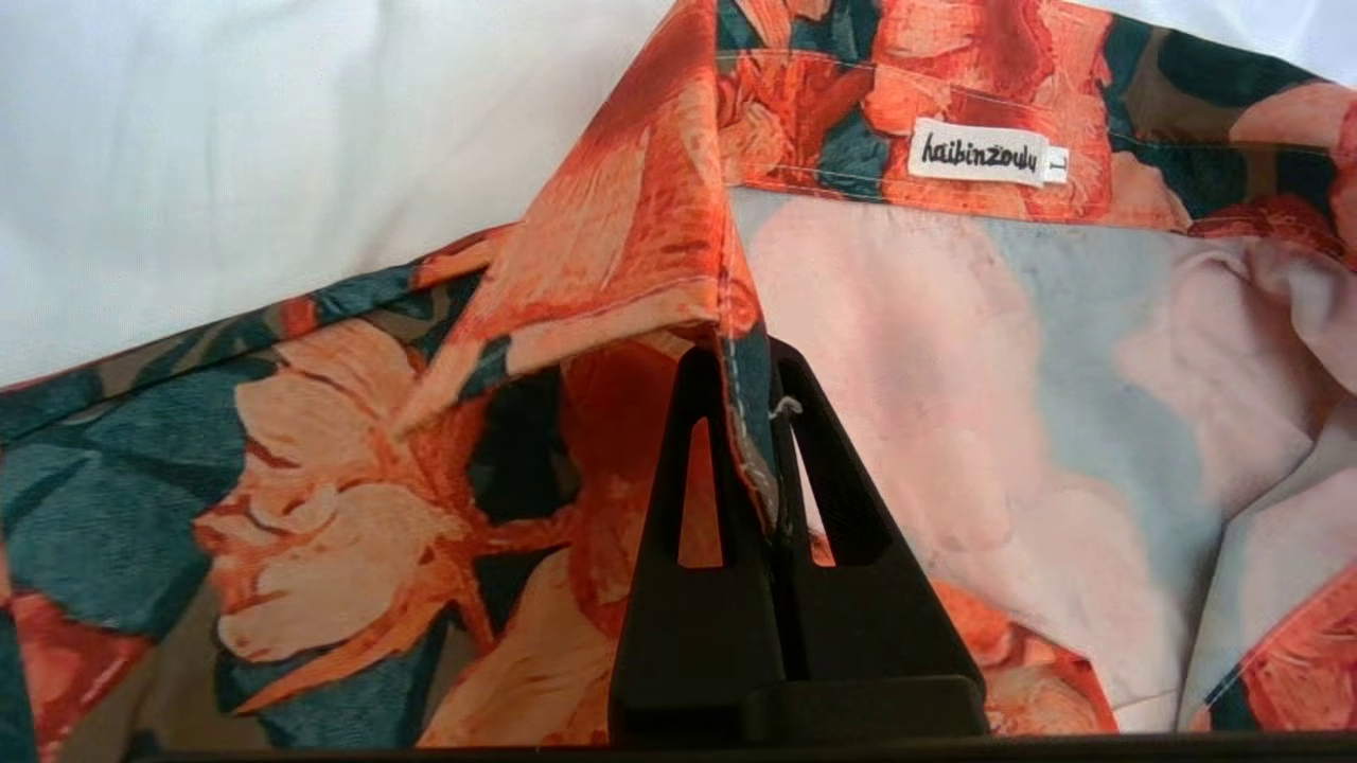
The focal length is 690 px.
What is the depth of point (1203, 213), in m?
0.205
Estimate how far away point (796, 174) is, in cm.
17.4
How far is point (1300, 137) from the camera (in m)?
0.192
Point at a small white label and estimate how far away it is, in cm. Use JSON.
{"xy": [979, 153], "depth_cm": 18.2}
